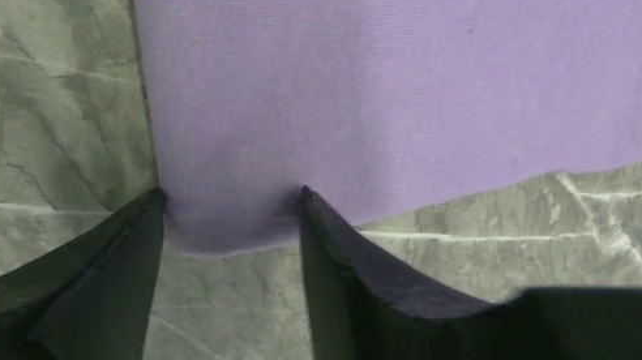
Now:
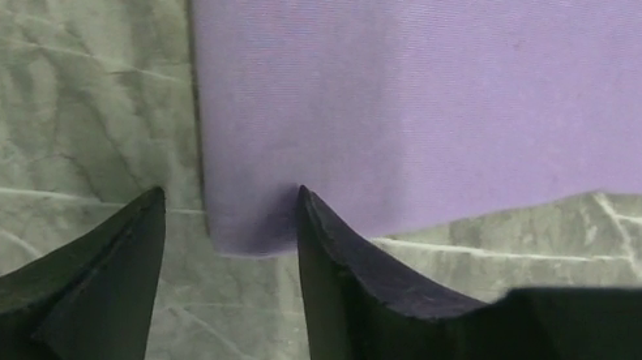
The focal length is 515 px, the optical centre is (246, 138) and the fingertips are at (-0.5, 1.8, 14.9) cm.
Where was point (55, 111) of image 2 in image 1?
out of view
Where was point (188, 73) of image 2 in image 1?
[136, 74]
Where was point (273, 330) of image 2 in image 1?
[243, 328]
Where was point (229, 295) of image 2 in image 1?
[195, 296]
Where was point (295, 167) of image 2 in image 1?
[254, 164]
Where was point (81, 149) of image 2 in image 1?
[29, 157]
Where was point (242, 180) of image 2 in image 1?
[199, 179]
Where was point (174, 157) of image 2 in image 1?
[127, 159]
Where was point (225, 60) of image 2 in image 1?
[170, 59]
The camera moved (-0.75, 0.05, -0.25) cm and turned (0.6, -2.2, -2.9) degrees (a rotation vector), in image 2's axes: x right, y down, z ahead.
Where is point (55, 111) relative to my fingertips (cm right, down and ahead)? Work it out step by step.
Same point in image 1: out of view, so can't triangulate
Depth ~ 13.4 cm
Right of the camera = (x - centre x) * depth / focal length = (55 - 246) * 13.4 / 515 = -5.0 cm
Down from the camera = (y - centre y) * depth / focal length = (111 - 138) * 13.4 / 515 = -0.7 cm
From the fingertips = (right, down, depth) - fingertips = (-5.0, -0.7, 13.4) - (-0.5, 1.8, 14.9) = (-4.5, -2.5, -1.5) cm
Between the fingers? no
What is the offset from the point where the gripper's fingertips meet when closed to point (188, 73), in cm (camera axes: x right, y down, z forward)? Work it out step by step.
Same point in image 1: (136, 74)
Lens distortion: small
Without the rotation = (136, 74) rotated by (-0.6, 2.2, 2.9) degrees = (160, 75)
Disparity in x = 160 - 188 = -28 px
Pixels from centre = 160 - 246 = -86 px
Depth = (focal length * move right - pixels from centre * move ahead) / disparity = (515 * (-0.75) - (-86) * (-0.25)) / (-28) = (-386.25 - 21.5) / (-28) = -407.75 / (-28) = 14.6 cm
Right of the camera = (x - centre x) * depth / focal length = (188 - 246) * 14.6 / 515 = -1.6 cm
Down from the camera = (y - centre y) * depth / focal length = (73 - 138) * 14.6 / 515 = -1.8 cm
From the fingertips = (right, down, depth) - fingertips = (-1.6, -1.8, 14.6) - (-0.5, 1.8, 14.9) = (-1.1, -3.6, -0.3) cm
Between the fingers? no
